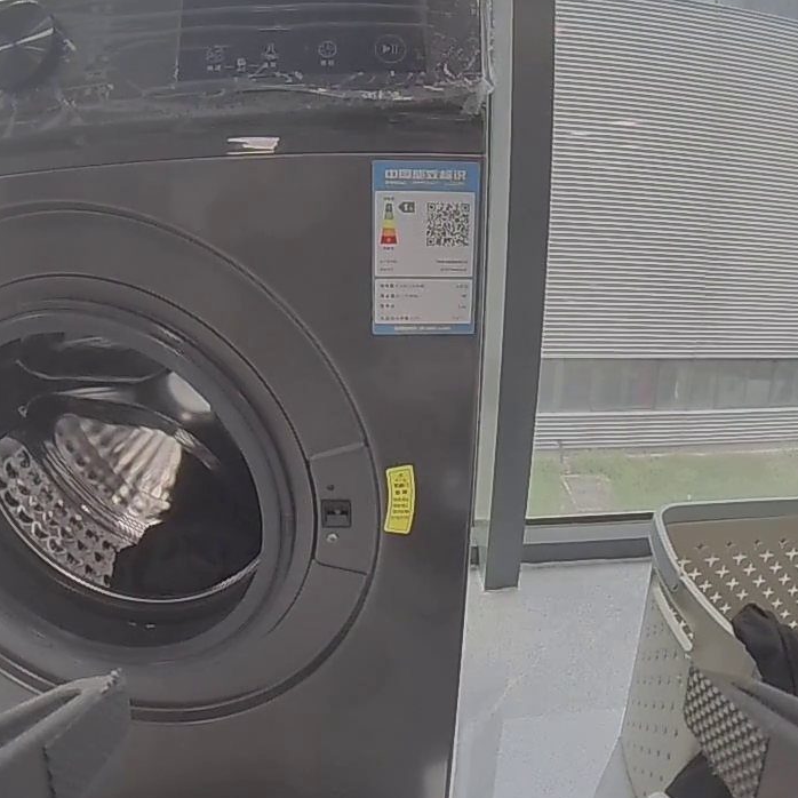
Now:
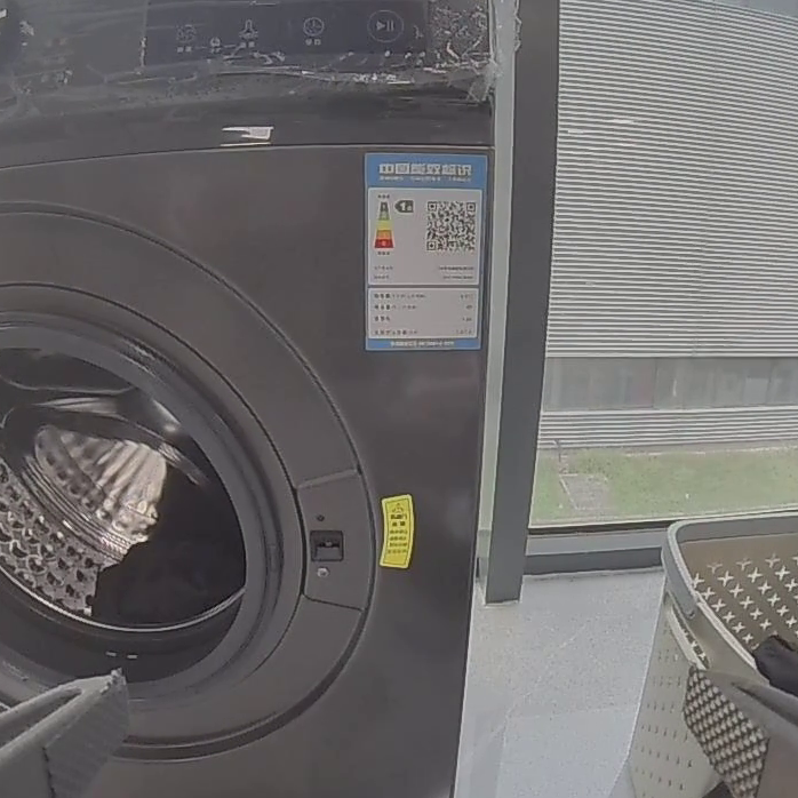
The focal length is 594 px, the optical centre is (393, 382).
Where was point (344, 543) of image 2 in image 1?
[352, 510]
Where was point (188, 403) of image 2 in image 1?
[210, 379]
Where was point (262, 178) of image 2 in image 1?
[278, 182]
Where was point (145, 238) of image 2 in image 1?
[177, 234]
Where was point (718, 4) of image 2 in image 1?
[720, 6]
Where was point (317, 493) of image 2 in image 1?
[327, 464]
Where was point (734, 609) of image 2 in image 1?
[720, 589]
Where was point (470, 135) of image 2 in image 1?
[465, 144]
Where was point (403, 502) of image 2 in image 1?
[405, 472]
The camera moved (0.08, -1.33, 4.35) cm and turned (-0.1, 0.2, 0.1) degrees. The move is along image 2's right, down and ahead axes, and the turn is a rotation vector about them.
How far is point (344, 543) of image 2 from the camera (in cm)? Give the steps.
Same point in image 1: (352, 510)
Lens distortion: small
Corrected for the turn = (352, 510) rotated by (0.1, -0.2, -0.1) degrees = (350, 509)
Shift in y = 509 - 543 = -34 px
Pixels from centre = 509 - 382 = 127 px
Depth = (focal length · move down - pixels from centre · move ahead) / shift = (594 · (-1.33) - 127 · 4.35) / (-34) = (-790.02 - 552.45) / (-34) = -1342.47 / (-34) = 39.5 cm
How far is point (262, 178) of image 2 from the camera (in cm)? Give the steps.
Same point in image 1: (278, 182)
Lens distortion: too large to triangulate
Depth by eye ≈ 30.8 cm
